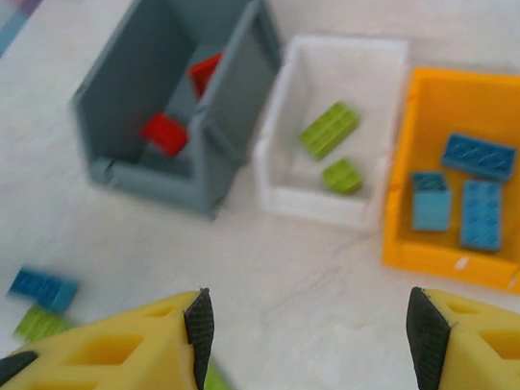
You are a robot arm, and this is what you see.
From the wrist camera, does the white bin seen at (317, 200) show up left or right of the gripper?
right

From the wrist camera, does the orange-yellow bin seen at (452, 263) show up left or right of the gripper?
right

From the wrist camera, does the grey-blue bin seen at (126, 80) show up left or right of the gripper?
left

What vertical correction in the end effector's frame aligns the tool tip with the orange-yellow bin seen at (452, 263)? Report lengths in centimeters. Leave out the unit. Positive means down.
13.5

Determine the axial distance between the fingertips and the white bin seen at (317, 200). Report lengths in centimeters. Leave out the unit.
23.5

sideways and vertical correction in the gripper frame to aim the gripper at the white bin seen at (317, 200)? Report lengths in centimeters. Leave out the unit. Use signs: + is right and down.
1.1, 11.0

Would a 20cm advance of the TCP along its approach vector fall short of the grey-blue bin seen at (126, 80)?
Yes.

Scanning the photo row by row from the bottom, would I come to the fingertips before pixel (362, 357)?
No.

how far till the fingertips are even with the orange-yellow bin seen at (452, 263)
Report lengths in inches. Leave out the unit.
6.9

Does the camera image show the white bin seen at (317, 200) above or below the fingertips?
Above.

